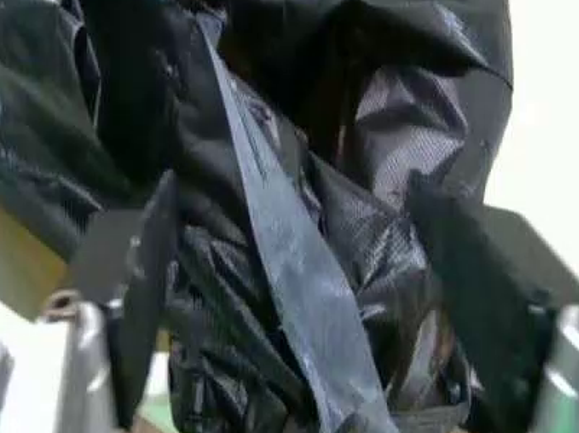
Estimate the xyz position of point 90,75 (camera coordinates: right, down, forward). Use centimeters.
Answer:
(-6.3, -3.3, 14.1)

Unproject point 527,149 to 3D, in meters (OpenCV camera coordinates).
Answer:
(0.207, -0.044, 0.429)

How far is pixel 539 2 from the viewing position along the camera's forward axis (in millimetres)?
384

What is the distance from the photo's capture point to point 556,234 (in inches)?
17.59

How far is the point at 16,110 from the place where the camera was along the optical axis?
0.15 metres

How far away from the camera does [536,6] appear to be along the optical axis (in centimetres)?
38.6

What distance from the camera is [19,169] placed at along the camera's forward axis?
15.6 cm

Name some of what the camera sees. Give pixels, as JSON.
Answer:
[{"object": "bag", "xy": [277, 240]}]

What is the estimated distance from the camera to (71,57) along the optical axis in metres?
0.14

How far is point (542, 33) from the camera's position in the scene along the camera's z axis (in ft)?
1.28

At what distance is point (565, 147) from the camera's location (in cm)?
41.7
